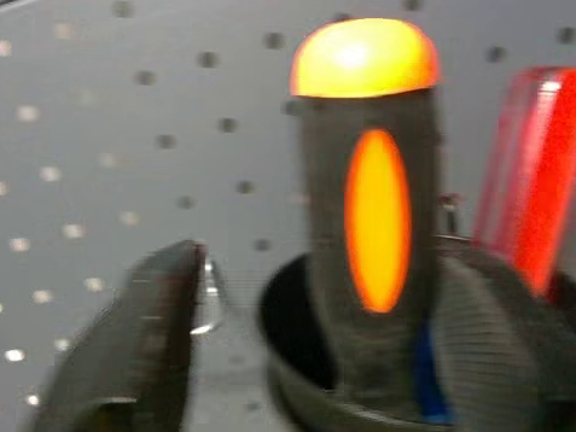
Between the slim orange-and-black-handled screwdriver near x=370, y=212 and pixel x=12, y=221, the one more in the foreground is the slim orange-and-black-handled screwdriver near x=370, y=212.
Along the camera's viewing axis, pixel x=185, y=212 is 20.8 centimeters out.
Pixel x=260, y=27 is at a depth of 18.4 centimeters.
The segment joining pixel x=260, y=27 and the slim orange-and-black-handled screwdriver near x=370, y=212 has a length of 12.5 centimeters.
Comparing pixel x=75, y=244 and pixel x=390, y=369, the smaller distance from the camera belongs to pixel x=390, y=369.
